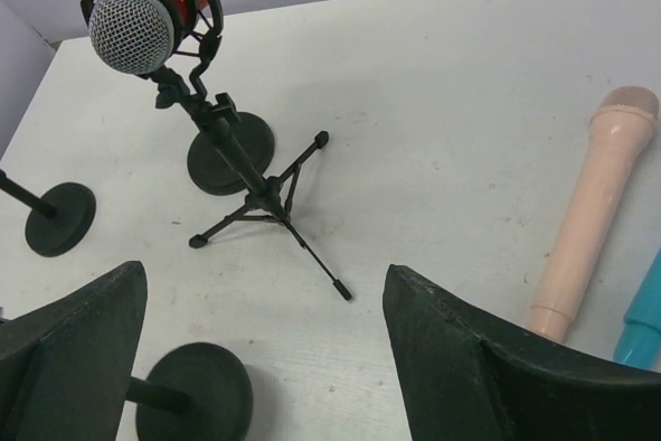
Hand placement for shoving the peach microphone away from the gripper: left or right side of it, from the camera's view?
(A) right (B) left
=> (B)
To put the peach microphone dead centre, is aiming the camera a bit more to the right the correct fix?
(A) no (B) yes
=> (B)
